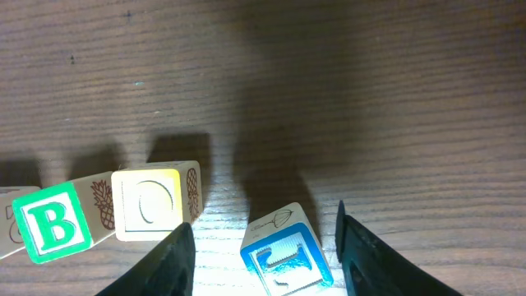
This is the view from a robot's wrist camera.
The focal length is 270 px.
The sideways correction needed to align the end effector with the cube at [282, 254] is 0.9cm to the right.
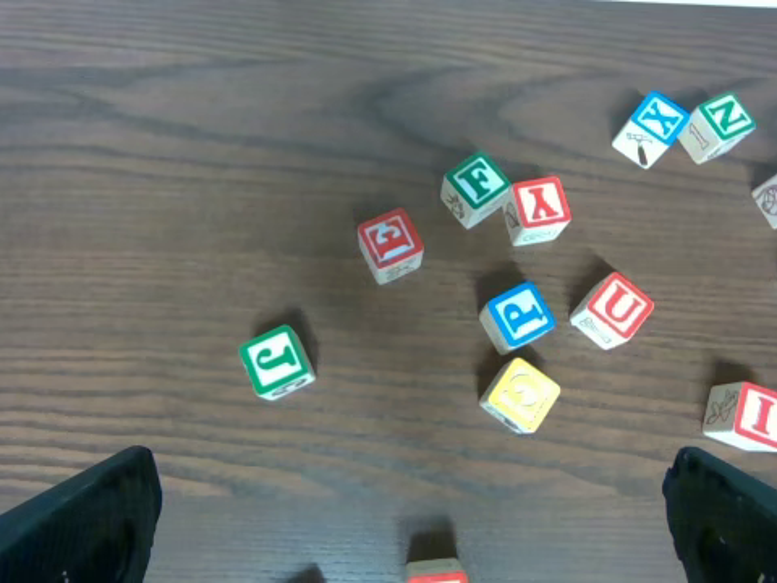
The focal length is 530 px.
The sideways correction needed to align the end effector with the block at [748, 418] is 18.6cm to the right.
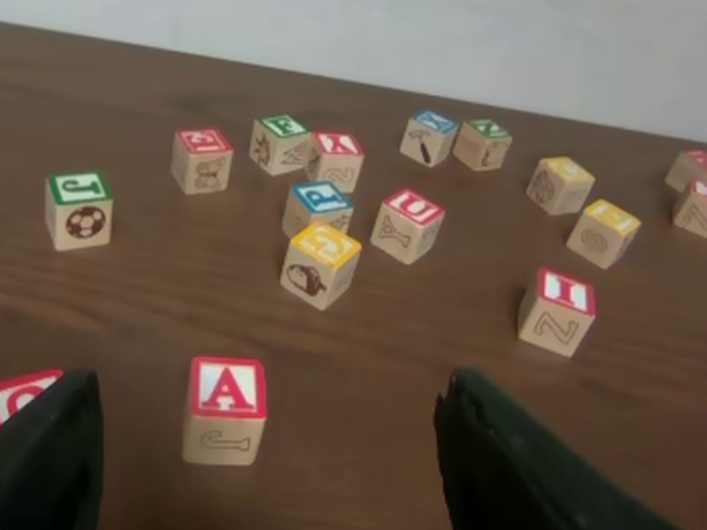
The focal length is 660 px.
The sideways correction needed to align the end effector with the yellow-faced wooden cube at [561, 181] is 21.0cm to the right.
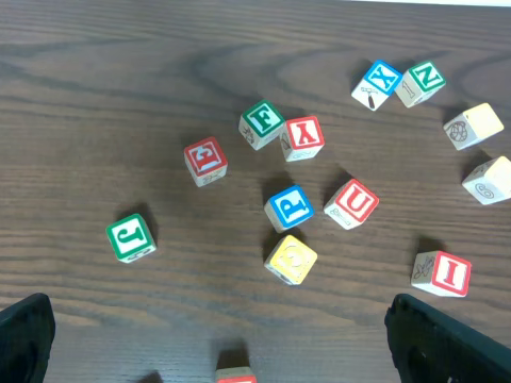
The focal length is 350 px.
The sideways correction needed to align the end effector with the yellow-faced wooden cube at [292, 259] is 6.1cm to the right.
